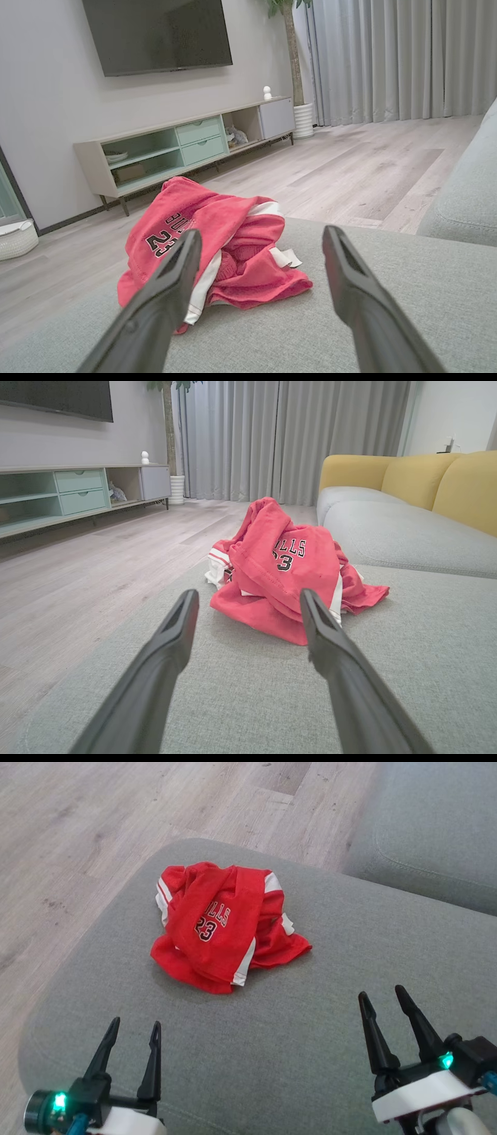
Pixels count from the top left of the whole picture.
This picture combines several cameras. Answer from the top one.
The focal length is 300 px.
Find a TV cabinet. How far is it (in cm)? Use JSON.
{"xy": [184, 147], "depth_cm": 221.7}
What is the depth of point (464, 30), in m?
2.77
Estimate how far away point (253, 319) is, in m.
0.31
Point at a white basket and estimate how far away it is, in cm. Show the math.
Pixel: (5, 238)
Edge pixels: (1, 226), (9, 258)
Size in pixels = √((9 − 1)² + (258 − 226)²) = 33 px
Actual size ≈ 19.0 cm
Distance = focal length × actual size / size in pixels = 300 × 19.0 / 33 = 172.7 cm
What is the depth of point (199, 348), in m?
0.29
